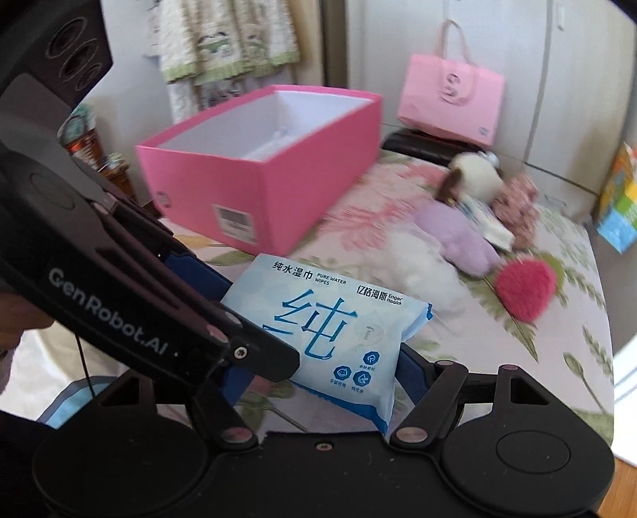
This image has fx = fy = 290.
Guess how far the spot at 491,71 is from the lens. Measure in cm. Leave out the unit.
62.9
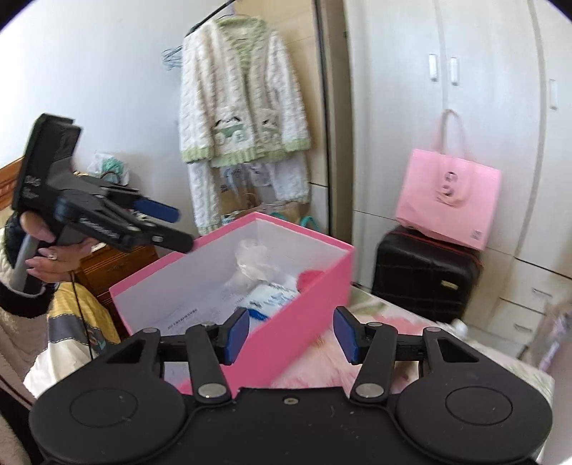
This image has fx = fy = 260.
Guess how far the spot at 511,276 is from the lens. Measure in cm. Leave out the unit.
74.1
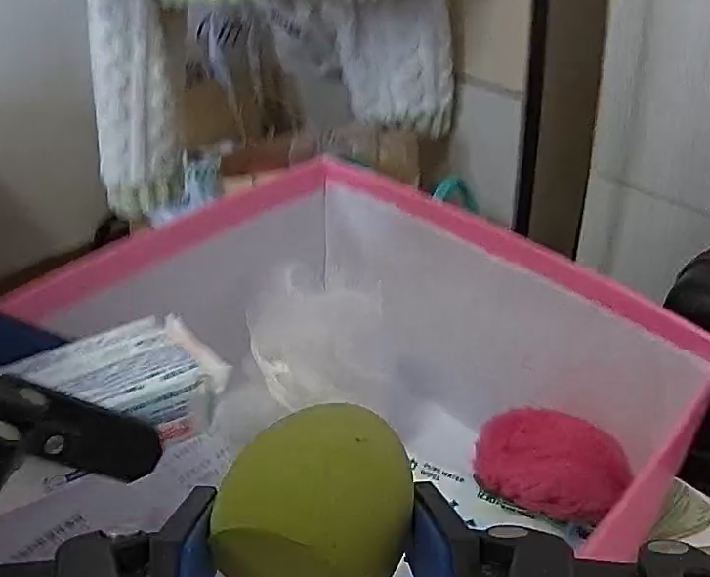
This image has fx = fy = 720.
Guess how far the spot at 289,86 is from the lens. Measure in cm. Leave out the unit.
148.5
